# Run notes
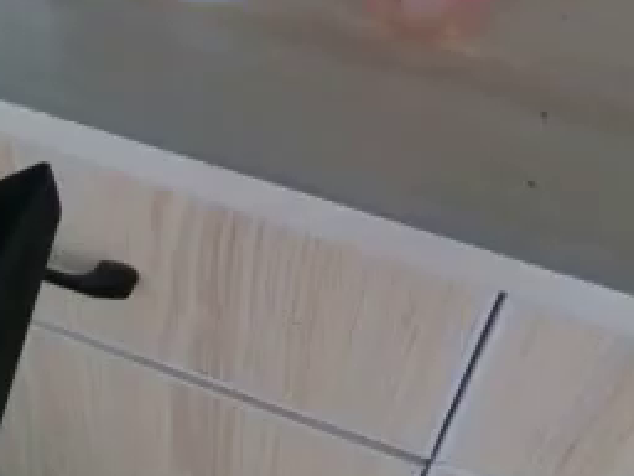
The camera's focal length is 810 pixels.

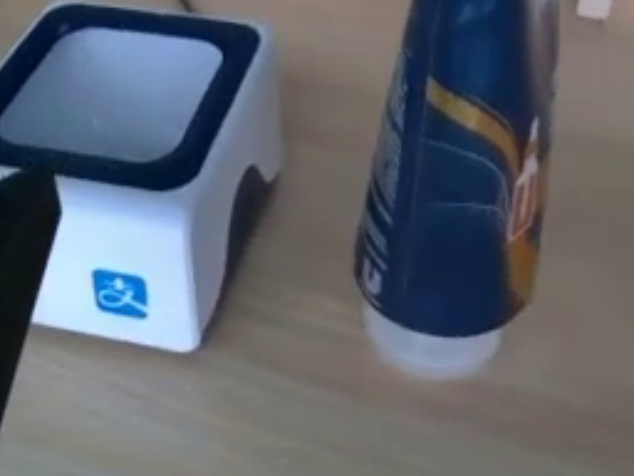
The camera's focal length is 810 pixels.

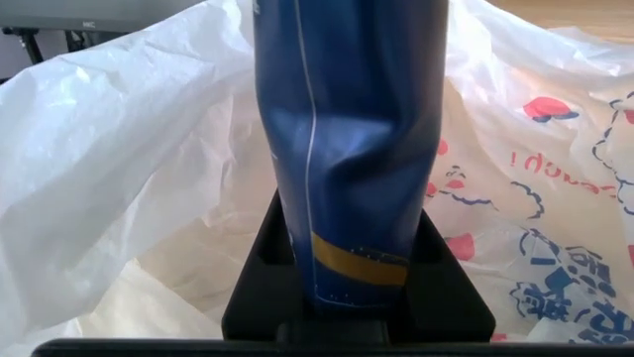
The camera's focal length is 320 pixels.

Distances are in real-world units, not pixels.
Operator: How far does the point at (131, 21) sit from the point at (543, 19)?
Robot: About 52.8 centimetres, straight-line.
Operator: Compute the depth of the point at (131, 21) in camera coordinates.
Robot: It's about 46.1 centimetres away.
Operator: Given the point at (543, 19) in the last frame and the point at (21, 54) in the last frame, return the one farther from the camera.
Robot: That's the point at (21, 54) in the last frame.
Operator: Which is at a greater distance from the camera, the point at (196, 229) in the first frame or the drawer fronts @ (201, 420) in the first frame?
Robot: Looks like the drawer fronts @ (201, 420) in the first frame.
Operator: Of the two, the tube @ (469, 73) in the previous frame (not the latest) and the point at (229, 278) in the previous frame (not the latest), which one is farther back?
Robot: My answer is the point at (229, 278) in the previous frame (not the latest).
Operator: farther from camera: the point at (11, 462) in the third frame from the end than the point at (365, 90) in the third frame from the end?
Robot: yes
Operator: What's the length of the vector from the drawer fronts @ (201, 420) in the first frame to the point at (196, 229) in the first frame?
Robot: It's about 16.3 centimetres.
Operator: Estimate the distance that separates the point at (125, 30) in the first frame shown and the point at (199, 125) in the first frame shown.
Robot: I'd say 8.1 centimetres.
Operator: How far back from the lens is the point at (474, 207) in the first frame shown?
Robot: Approximately 34.5 centimetres.
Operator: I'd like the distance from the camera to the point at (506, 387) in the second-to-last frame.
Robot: Its depth is about 27.0 centimetres.
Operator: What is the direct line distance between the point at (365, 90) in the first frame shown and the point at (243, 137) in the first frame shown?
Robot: Approximately 7.0 centimetres.
